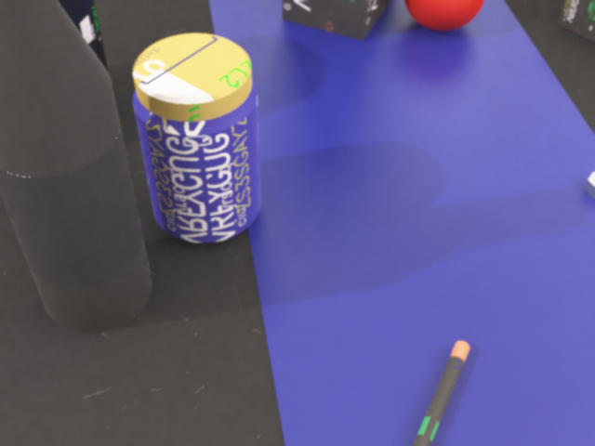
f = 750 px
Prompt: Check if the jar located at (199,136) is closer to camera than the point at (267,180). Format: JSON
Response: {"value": true}

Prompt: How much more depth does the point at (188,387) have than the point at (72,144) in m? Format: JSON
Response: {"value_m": 0.069}

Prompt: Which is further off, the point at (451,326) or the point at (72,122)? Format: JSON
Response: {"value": "point at (451,326)"}

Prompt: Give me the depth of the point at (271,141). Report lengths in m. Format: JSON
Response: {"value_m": 0.511}

